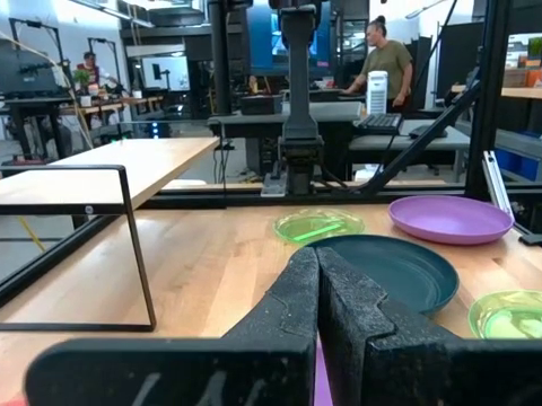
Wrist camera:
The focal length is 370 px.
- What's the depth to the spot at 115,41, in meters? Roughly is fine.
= 4.28
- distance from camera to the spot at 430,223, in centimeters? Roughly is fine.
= 62
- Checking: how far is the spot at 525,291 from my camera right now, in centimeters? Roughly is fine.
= 42
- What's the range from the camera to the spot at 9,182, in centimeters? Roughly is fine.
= 42
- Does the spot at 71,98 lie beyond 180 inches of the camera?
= No
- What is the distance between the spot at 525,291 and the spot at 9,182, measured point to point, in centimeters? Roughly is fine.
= 61
